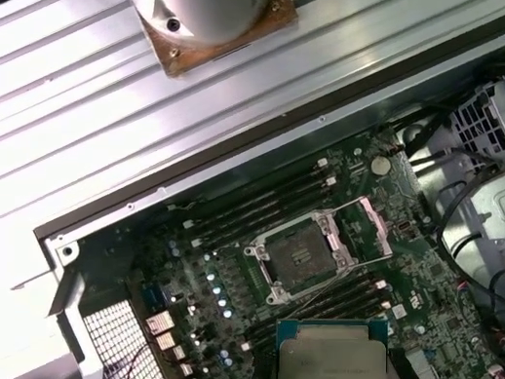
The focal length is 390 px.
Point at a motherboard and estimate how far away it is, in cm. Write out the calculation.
Position in the image: (321, 238)
Edges: (163, 360), (440, 258)
Size in pixels = √((440 − 163)² + (360 − 258)²) = 295 px
Real size ≈ 29.6 cm
Distance = focal length × real size ÷ size in pixels = 390 × 29.6 ÷ 295 = 39.1 cm
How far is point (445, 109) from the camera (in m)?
0.402
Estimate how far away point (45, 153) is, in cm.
42.1
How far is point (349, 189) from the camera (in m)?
0.402
